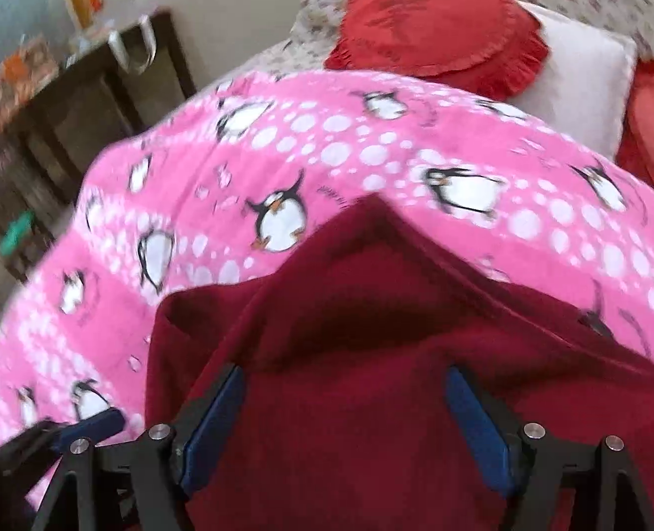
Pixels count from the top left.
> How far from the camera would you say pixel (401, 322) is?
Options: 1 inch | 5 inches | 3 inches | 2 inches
5 inches
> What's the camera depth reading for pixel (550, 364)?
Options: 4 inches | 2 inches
4 inches
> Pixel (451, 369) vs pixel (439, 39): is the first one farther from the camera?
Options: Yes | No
No
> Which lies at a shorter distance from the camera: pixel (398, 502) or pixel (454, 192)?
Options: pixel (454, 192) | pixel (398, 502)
pixel (398, 502)
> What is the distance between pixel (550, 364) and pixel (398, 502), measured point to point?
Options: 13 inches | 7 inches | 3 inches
3 inches
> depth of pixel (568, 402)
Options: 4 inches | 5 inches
4 inches
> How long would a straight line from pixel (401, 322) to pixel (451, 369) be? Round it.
1 inch
